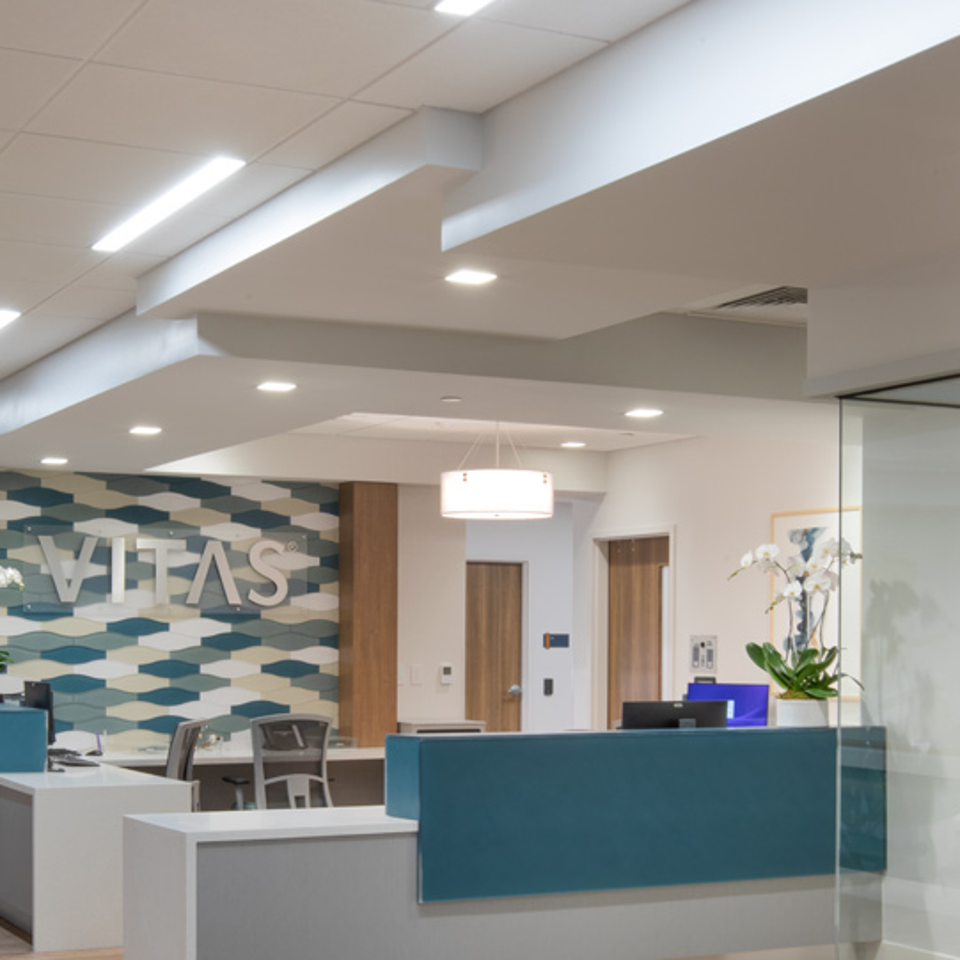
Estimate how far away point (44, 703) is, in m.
8.602
